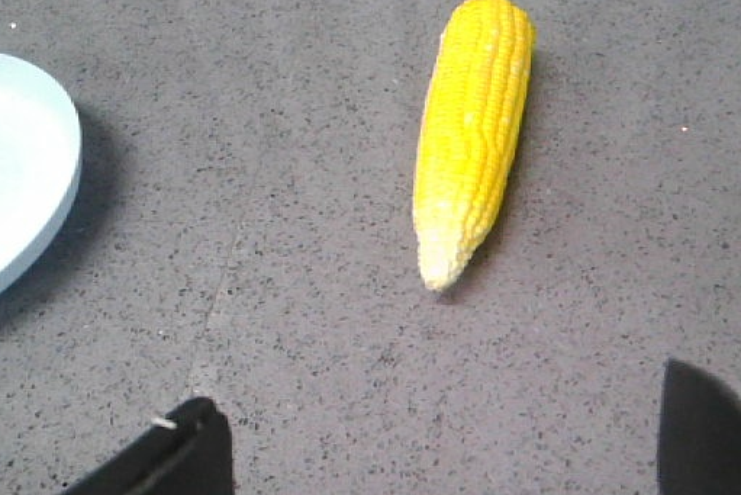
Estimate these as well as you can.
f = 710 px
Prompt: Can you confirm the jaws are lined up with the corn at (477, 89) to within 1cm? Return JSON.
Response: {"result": false}

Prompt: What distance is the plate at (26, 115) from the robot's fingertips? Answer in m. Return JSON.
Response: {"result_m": 0.382}

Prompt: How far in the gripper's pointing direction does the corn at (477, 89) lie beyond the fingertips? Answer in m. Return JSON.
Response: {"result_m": 0.256}

